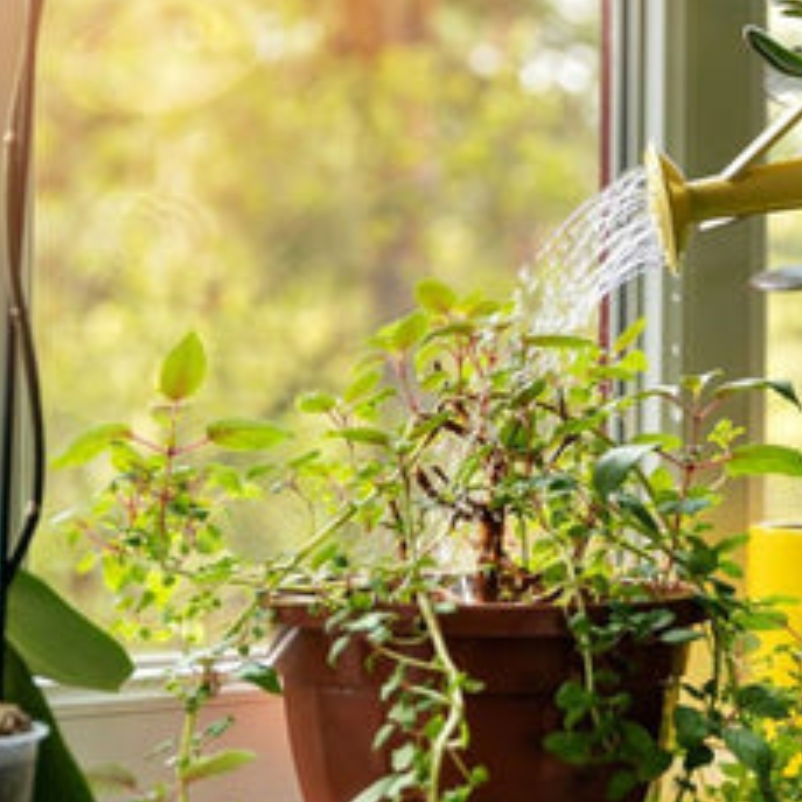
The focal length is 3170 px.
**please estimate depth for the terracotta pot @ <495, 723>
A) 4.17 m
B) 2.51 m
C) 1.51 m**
C

